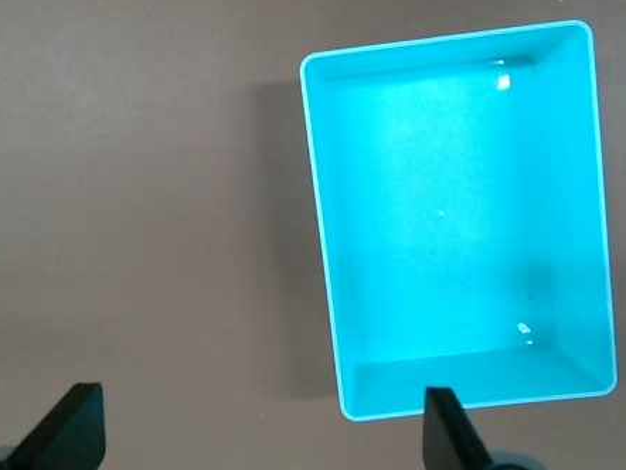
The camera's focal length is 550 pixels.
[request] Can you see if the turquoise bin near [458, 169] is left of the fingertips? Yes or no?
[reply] no
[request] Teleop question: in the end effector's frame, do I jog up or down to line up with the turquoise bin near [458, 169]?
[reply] up
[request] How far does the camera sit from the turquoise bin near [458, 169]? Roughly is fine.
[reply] 554 millimeters
